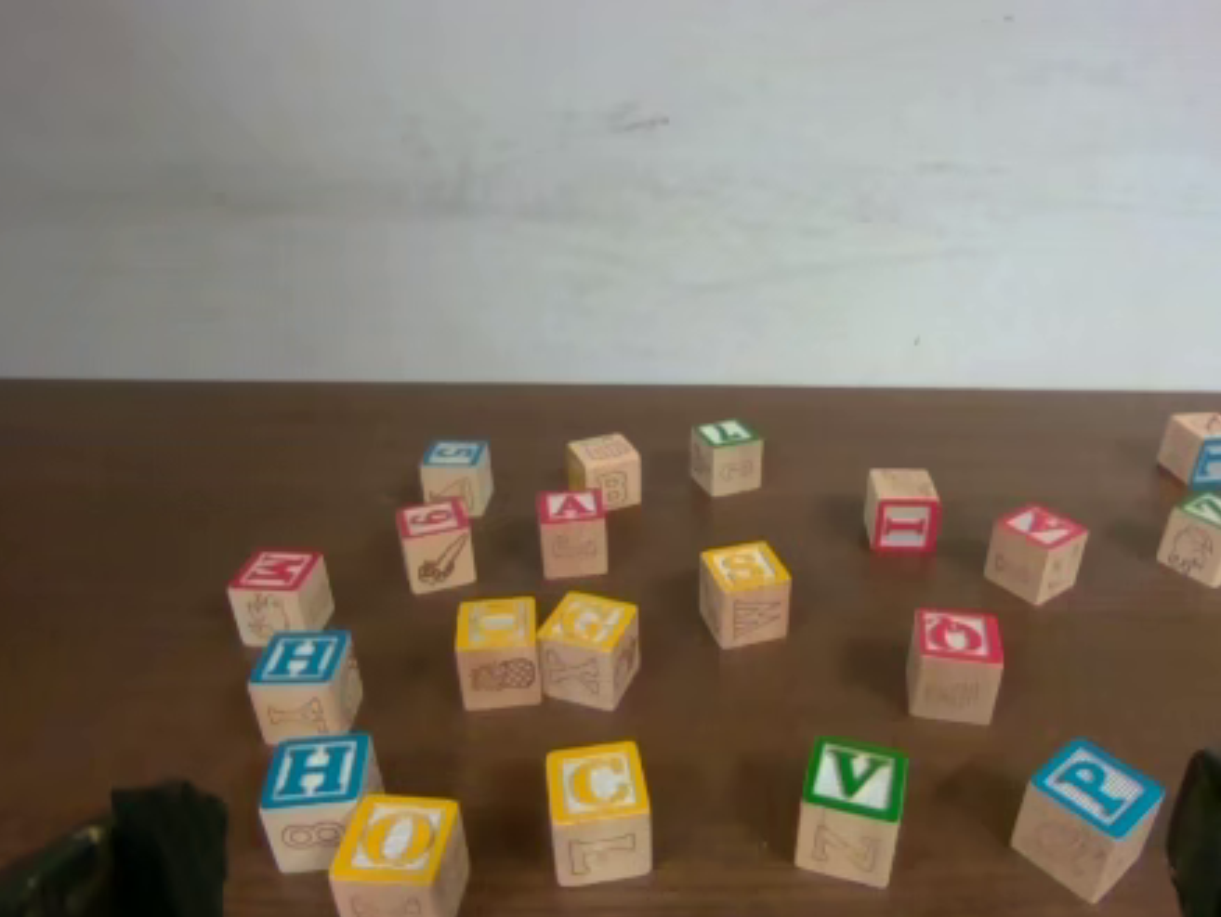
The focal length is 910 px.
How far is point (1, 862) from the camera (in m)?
0.291
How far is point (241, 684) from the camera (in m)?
0.366
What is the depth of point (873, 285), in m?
0.592
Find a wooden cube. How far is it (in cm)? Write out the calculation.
Location: (1094, 798)
Endpoints: (1051, 873), (1119, 761)
Apparent span = sqrt((1119 - 1051)^2 + (873 - 761)^2) = 131 px
Physical span: about 4.2 cm
Distance = focal length * physical span / apparent span = 910 * 4.2 / 131 = 29.2 cm
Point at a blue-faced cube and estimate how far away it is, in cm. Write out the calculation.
Location: (324, 767)
Endpoints: (260, 809), (357, 799)
Apparent span = sqrt((357 - 260)^2 + (809 - 799)^2) = 98 px
Physical span: about 2.9 cm
Distance = focal length * physical span / apparent span = 910 * 2.9 / 98 = 26.9 cm
